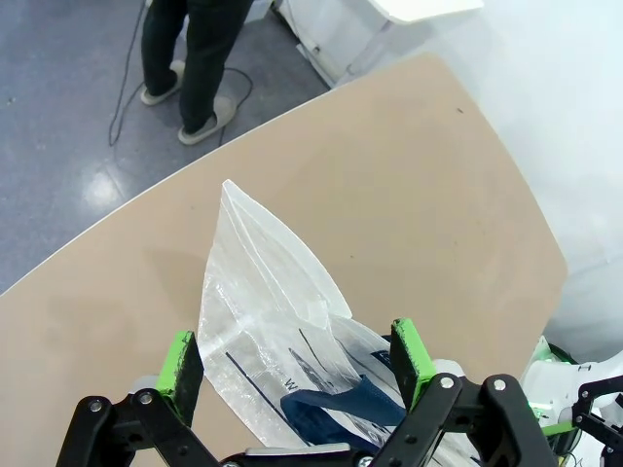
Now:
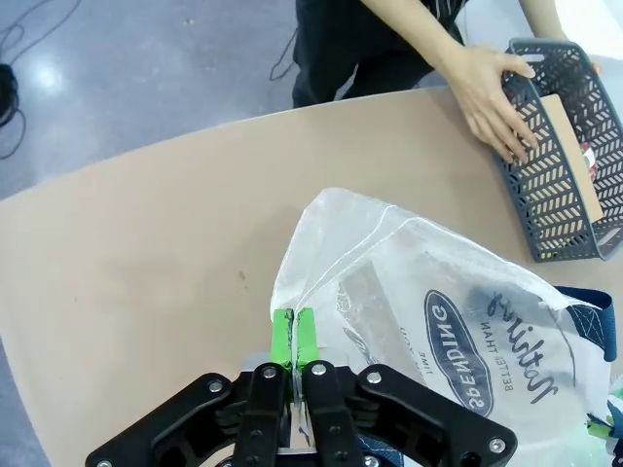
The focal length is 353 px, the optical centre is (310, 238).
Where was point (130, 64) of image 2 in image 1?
out of view
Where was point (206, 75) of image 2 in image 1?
[38, 154]
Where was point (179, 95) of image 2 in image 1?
[18, 185]
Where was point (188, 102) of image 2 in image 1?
[28, 190]
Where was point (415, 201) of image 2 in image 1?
[204, 312]
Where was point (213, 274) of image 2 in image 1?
[49, 448]
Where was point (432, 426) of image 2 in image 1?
on the gripper
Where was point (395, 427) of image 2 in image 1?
on the gripper
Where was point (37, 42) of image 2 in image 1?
out of view
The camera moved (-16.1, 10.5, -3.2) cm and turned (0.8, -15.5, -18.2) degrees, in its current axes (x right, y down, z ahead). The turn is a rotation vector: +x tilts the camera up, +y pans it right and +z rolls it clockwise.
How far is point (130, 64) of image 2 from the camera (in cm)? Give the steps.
Match in image 1: out of view, so can't triangulate
Depth by eye ≈ 128.4 cm
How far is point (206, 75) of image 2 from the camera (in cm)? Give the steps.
Match in image 1: (38, 154)
Lens distortion: too large to triangulate
Depth by eye ≈ 133.2 cm
